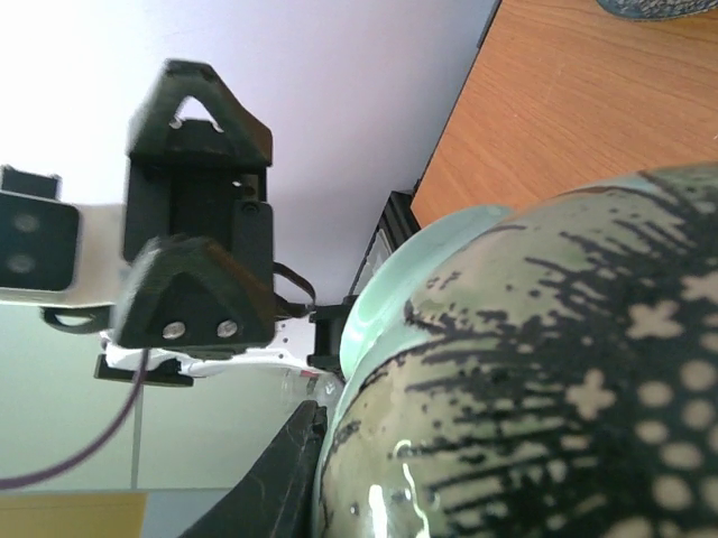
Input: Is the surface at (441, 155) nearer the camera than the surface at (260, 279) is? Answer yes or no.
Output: No.
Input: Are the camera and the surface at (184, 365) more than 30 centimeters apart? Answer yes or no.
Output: Yes.
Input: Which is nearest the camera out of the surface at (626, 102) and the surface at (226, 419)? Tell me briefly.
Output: Should be the surface at (626, 102).
